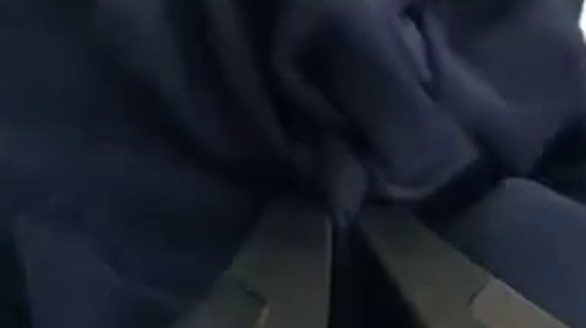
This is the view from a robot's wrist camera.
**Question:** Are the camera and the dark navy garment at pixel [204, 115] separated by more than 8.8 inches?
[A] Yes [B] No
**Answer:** B

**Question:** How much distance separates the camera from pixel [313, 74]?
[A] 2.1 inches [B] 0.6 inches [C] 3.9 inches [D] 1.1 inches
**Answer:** C

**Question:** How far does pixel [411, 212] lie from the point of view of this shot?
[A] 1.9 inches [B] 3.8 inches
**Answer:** B

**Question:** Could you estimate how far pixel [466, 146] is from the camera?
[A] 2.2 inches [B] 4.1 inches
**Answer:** B

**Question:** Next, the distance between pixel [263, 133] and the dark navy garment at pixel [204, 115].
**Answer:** 0.3 inches

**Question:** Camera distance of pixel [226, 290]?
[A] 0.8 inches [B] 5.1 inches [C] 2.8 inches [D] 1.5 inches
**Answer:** C

